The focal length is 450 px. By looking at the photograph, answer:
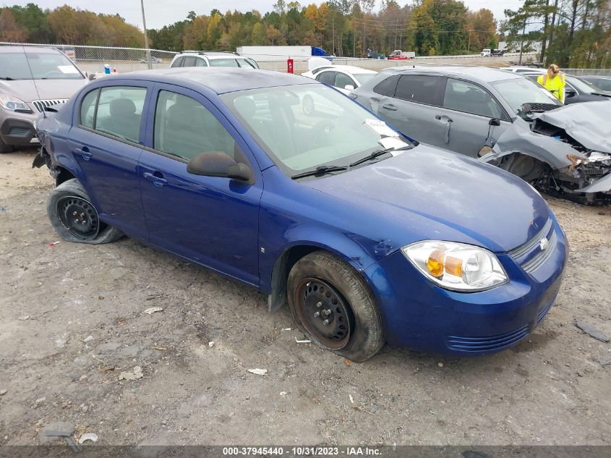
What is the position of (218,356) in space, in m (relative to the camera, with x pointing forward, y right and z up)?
(3.09, -0.59, -0.87)

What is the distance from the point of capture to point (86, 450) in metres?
2.37

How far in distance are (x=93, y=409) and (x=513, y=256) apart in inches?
101

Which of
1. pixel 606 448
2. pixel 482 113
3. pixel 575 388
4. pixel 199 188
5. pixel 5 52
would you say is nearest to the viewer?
pixel 606 448

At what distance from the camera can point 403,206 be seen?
2.72 meters

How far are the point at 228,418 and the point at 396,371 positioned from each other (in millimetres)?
1101

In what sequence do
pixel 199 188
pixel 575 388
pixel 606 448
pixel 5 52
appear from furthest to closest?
1. pixel 5 52
2. pixel 199 188
3. pixel 575 388
4. pixel 606 448

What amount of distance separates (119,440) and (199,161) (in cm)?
171

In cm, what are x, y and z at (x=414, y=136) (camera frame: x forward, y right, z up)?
(707, 170, 144)

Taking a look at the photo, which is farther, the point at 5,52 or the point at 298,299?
the point at 5,52

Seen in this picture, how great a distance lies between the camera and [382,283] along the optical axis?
8.55 ft

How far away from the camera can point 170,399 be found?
2703 mm

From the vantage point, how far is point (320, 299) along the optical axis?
3.00 m

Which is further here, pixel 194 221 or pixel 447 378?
pixel 194 221

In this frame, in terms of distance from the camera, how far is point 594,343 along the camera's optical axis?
322 centimetres

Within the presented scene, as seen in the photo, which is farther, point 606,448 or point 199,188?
point 199,188

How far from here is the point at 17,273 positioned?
4.23m

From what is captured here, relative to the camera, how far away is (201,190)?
3.29 meters

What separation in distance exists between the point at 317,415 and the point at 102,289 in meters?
2.34

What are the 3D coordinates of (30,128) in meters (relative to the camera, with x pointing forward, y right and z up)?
(8.03, -4.87, 1.78)

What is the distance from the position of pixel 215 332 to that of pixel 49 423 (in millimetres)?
1168

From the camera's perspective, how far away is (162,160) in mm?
3533

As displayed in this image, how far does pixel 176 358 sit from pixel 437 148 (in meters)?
2.70
